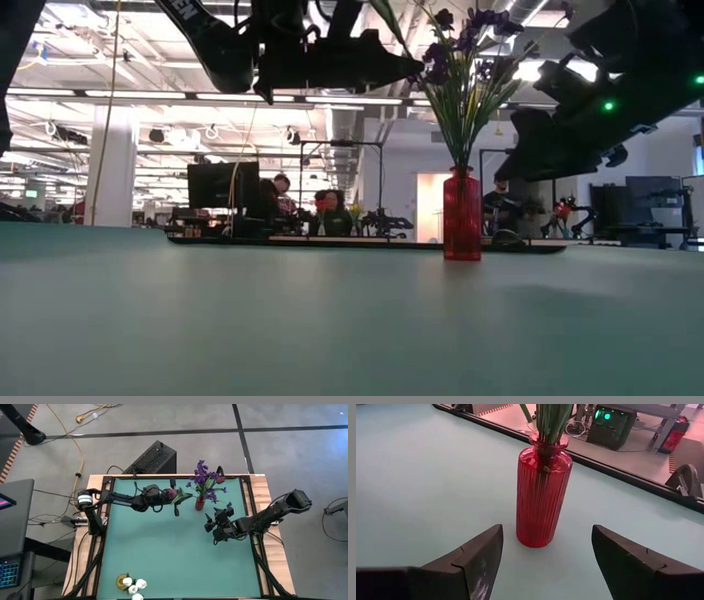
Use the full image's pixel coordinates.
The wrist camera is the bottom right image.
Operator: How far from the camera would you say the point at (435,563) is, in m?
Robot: It's roughly 0.060m from the lens.
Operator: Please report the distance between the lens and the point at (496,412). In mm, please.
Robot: It's 2833mm away.
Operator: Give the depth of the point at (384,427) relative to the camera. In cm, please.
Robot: About 43.2cm from the camera.
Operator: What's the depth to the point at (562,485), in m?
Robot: Around 0.160m.
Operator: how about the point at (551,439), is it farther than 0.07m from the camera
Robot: Yes.
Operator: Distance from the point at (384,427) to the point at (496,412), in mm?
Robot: Close to 2732mm.
